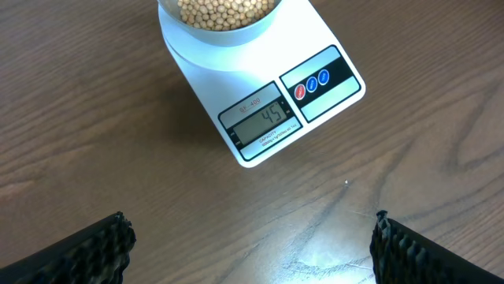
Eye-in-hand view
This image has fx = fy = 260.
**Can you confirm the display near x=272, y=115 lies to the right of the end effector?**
Yes.

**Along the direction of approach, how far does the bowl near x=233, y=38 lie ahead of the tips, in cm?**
16.1 centimeters.

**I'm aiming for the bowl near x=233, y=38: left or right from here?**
Left.

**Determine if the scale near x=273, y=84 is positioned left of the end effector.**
No.

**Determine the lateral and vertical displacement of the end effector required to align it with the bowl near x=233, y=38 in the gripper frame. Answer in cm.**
Left 1.7 centimeters; up 5.6 centimeters.

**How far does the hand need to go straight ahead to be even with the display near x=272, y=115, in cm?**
17.0 centimeters.

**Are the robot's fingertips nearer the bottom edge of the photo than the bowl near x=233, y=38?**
Yes.

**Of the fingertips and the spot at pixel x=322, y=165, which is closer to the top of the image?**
The spot at pixel x=322, y=165.

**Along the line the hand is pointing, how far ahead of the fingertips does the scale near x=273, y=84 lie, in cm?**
18.5 centimeters.

